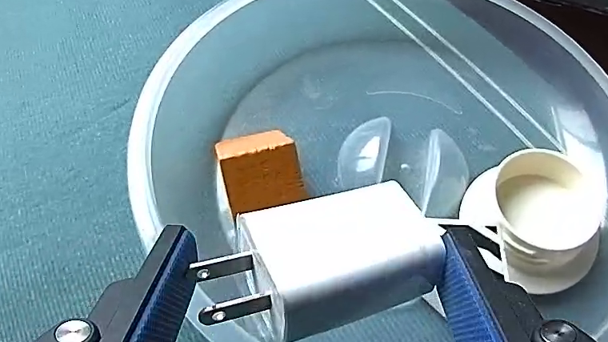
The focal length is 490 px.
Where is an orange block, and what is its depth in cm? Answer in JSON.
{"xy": [261, 172], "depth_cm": 18.6}
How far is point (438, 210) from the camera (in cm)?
20.4
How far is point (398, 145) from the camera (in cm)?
22.9
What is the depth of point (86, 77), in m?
0.247
